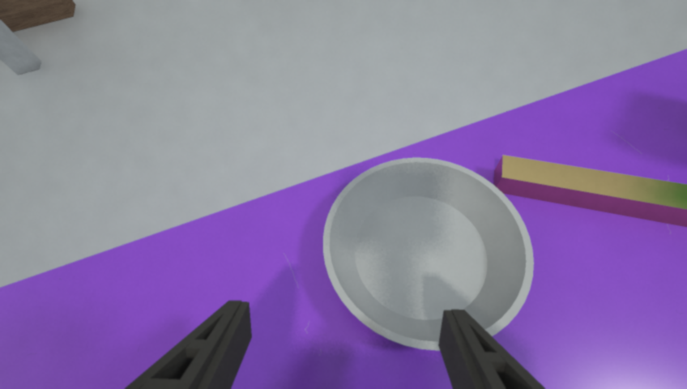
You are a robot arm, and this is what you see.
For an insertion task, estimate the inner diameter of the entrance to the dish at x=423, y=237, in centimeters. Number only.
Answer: 8.3
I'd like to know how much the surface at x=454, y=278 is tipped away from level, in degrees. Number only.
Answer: 0
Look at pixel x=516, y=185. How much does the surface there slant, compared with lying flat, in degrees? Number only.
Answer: 90
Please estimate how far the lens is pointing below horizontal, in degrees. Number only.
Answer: 58
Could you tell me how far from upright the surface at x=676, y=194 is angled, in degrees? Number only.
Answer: 90
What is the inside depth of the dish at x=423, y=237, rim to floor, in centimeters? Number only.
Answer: 1.6
